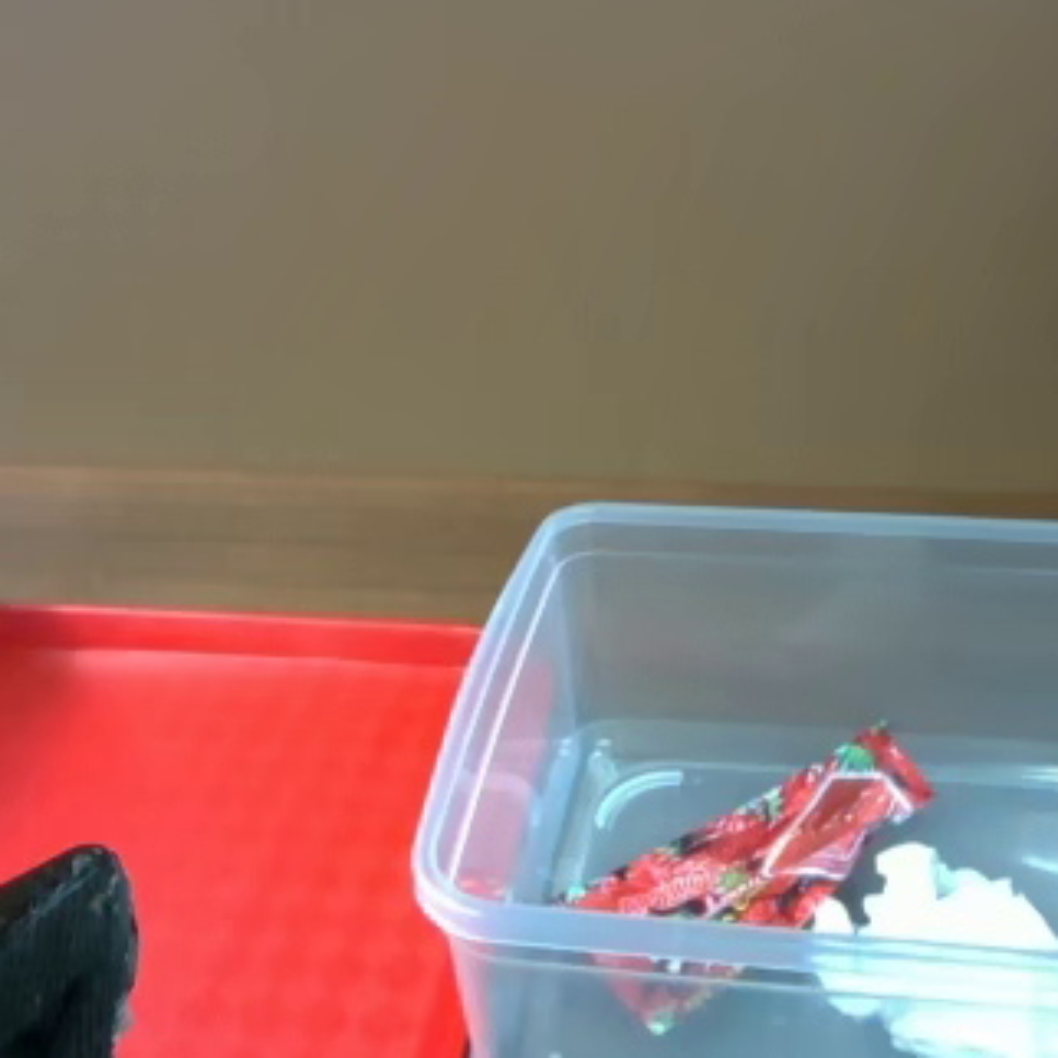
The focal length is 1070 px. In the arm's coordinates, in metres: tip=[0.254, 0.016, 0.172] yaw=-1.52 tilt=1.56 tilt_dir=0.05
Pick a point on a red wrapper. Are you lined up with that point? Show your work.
Red wrapper: pixel (760, 862)
Where the gripper would land if lowered vertically: below the picture
Gap right in the picture ≈ 0.037 m
Gap up in the picture ≈ 0.175 m
Picture right, in the arm's axes = (cos(yaw), sin(yaw)) = (cos(-1.52), sin(-1.52)) = (0.051, -0.999)
Picture up, in the arm's axes = (-sin(yaw), cos(yaw)) = (0.999, 0.051)
Move = gap right × picture right + gap up × picture up = 0.037 × (0.051, -0.999) + 0.175 × (0.999, 0.051) = (0.177, -0.028) m
Target = tip + move = (0.254, 0.016) + (0.177, -0.028) = (0.431, -0.012) m
Length of the move = √(0.177² + (-0.028)²) = 0.179 m
Lined up (within 0.02 m)? 0.179 ≥ 0.02, so no
